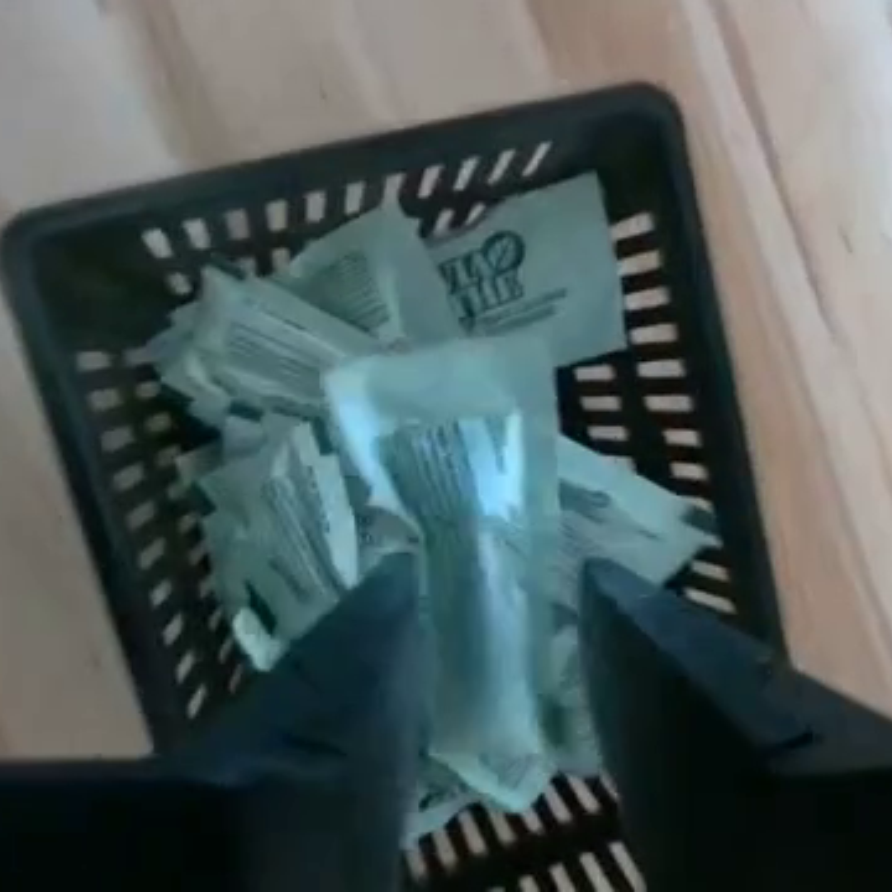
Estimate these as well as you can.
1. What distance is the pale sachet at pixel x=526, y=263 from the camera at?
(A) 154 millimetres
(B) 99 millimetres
A
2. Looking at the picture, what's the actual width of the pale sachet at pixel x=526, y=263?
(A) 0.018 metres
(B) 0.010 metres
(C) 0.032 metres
C
